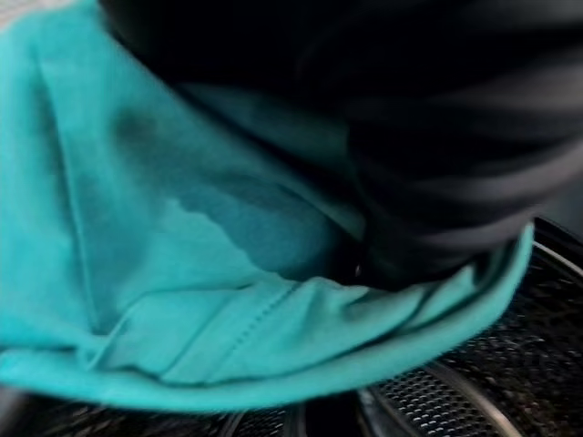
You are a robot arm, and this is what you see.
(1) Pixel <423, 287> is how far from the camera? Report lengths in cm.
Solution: It's about 7 centimetres away.
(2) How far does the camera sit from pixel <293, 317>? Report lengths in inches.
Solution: The depth is 3 inches.
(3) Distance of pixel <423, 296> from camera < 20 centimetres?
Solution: Yes
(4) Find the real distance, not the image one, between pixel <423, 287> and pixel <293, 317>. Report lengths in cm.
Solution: 3 centimetres or so.
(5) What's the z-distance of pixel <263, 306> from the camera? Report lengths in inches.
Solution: That's 3 inches.
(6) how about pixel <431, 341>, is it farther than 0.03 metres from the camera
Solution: Yes
